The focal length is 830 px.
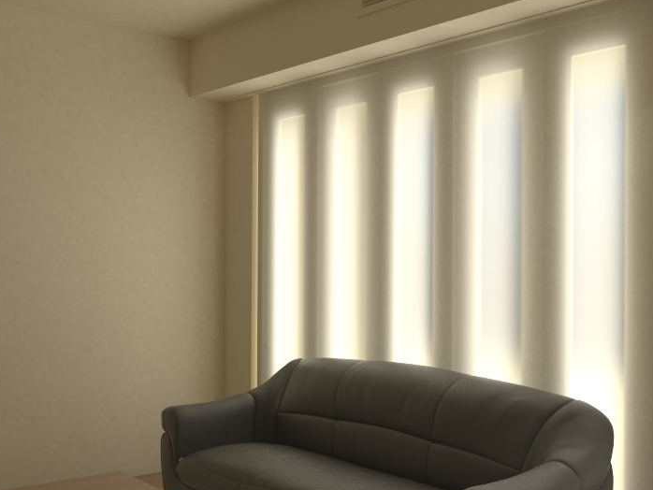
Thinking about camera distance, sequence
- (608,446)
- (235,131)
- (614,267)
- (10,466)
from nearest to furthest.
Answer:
1. (608,446)
2. (614,267)
3. (10,466)
4. (235,131)

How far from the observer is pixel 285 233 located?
541cm

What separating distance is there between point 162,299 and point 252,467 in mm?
1983

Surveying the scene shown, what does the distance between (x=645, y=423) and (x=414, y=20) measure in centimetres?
218

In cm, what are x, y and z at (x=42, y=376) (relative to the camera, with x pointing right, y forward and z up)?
(-177, 511, -82)

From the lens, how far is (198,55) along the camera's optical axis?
5.73m

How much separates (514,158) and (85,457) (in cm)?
328

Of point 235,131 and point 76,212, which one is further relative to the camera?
point 235,131

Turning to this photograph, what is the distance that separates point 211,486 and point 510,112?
7.73 ft

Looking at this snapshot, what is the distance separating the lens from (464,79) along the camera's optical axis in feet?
14.1

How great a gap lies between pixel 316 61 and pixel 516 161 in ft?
4.57

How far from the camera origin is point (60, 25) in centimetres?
522

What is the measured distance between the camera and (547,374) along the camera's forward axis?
3869 millimetres

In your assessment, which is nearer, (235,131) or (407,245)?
(407,245)

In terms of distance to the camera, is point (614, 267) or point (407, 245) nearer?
point (614, 267)

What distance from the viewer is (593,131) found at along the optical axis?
3717 millimetres

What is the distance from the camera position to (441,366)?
437 centimetres

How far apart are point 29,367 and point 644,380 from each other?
139 inches

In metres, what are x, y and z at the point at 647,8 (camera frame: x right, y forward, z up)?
(1.34, 3.54, 0.99)

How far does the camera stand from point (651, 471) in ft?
11.4

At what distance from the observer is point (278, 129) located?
549cm

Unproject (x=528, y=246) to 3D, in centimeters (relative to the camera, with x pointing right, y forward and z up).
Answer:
(95, 396, -1)

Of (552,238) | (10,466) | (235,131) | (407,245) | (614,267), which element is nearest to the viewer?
(614,267)
